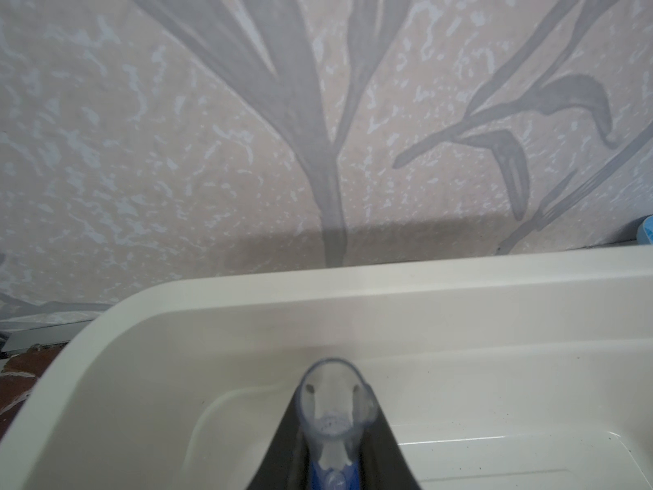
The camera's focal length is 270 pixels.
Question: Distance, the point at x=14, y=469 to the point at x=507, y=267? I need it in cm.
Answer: approximately 15.3 cm

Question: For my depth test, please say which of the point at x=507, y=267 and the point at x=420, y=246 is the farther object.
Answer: the point at x=420, y=246

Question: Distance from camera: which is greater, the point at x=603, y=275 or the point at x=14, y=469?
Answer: the point at x=603, y=275

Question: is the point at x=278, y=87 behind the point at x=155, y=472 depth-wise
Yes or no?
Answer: yes

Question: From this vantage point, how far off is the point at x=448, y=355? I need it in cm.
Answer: approximately 12.7 cm

